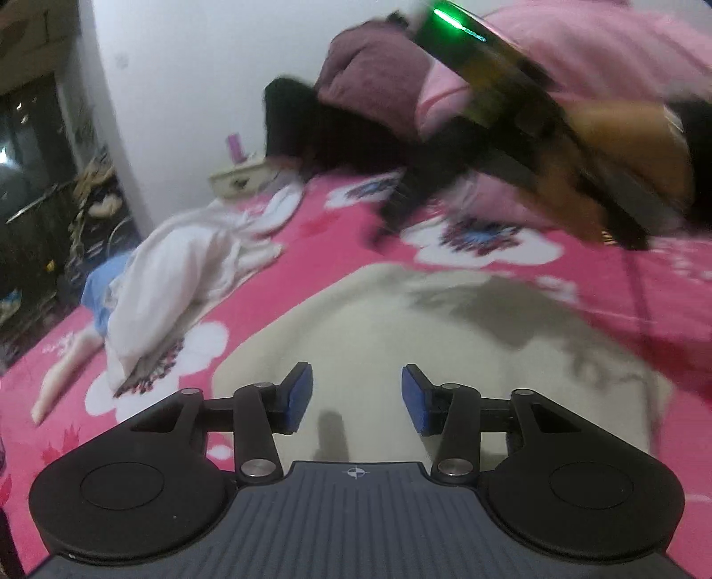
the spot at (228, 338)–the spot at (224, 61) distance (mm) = 1776
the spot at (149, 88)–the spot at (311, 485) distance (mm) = 2016
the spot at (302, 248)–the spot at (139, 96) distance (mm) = 1617
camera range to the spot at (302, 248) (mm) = 547
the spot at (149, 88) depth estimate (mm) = 1279
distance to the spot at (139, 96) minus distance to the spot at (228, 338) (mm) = 893
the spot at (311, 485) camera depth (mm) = 57
